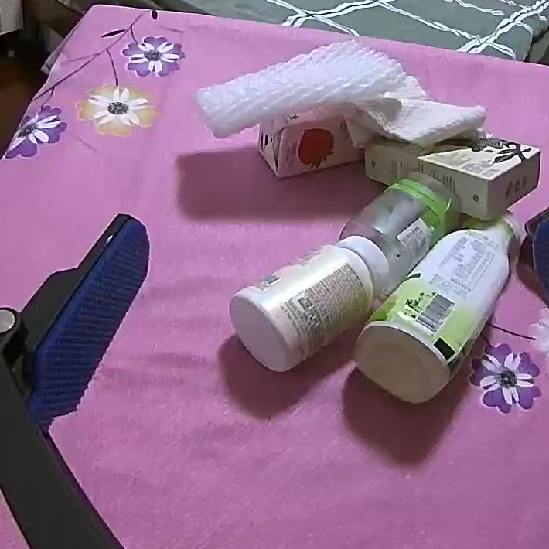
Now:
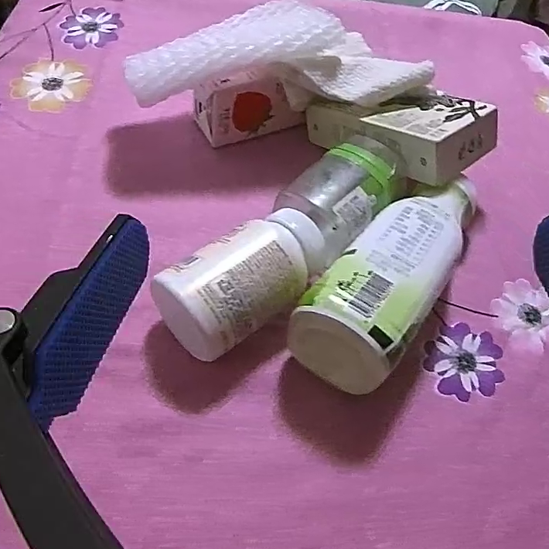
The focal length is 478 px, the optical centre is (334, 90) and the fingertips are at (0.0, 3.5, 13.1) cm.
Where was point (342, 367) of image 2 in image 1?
[404, 378]
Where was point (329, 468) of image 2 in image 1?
[385, 470]
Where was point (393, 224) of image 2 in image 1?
[451, 252]
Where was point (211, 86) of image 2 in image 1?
[281, 121]
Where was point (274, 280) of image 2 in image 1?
[347, 299]
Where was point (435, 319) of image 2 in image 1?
[482, 340]
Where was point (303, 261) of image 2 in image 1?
[371, 283]
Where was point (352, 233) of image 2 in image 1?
[413, 260]
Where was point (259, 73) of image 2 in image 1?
[326, 111]
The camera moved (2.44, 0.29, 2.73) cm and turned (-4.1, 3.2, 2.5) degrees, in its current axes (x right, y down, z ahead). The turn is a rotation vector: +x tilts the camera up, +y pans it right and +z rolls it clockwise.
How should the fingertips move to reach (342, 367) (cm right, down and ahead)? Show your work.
In image 1: (404, 378)
Lens distortion: too large to triangulate
Depth: about 17.7 cm
Right of the camera: about 0.3 cm
Down from the camera: about 11.7 cm
From the fingertips = (right, down, depth) - fingertips = (0.3, 11.7, 17.7) - (0.0, 3.5, 13.1) = (0.3, 8.2, 4.6) cm
Between the fingers? no
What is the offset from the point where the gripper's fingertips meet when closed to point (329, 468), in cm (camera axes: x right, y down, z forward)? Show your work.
In image 1: (385, 470)
Lens distortion: too large to triangulate
Depth: about 15.7 cm
Right of the camera: about -0.3 cm
Down from the camera: about 16.2 cm
From the fingertips = (right, down, depth) - fingertips = (-0.3, 16.2, 15.7) - (0.0, 3.5, 13.1) = (-0.3, 12.7, 2.6) cm
Between the fingers? no
